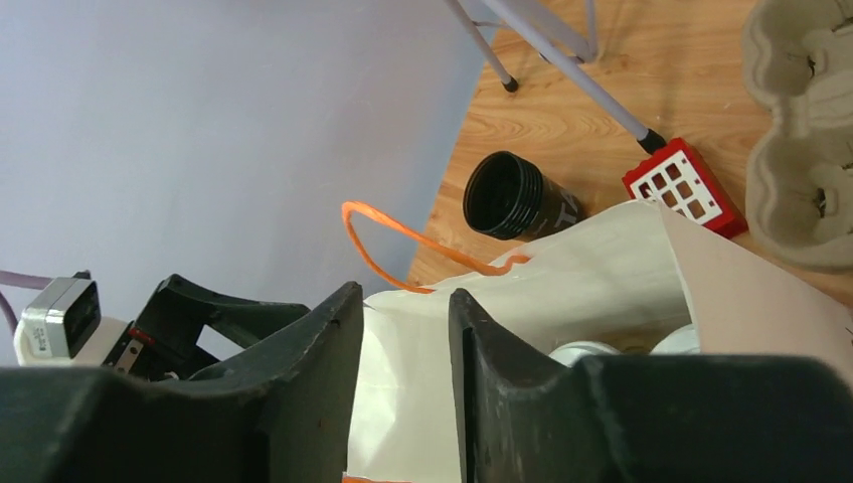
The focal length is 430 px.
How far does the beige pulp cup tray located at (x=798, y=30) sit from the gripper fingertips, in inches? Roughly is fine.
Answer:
15
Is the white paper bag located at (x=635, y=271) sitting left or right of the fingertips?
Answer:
right
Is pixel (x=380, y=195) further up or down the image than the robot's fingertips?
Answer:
up
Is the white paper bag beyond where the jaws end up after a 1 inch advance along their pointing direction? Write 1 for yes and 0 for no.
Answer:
1
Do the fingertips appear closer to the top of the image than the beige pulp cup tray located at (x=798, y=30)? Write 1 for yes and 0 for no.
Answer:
0
